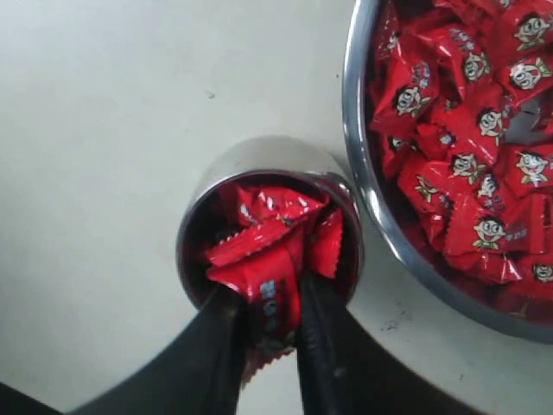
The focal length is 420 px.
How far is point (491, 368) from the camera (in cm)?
24.6
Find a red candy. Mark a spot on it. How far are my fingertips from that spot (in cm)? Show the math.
Where the fingertips would meet: at (273, 302), depth ~ 12.0 cm
Red candy: at (479, 229), depth ~ 19.5 cm
Ahead = object depth - fingertip depth = 19.5 - 12.0 = 7.5 cm
Right of the fingertips ~ 9.3 cm
Down from the fingertips ~ -1.4 cm
Total distance = sqrt(ahead**2 + right**2 + down**2) = sqrt(7.5**2 + 9.3**2 + (-1.4)**2) = 12.0 cm
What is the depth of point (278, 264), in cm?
11.1
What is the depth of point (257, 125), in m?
0.219
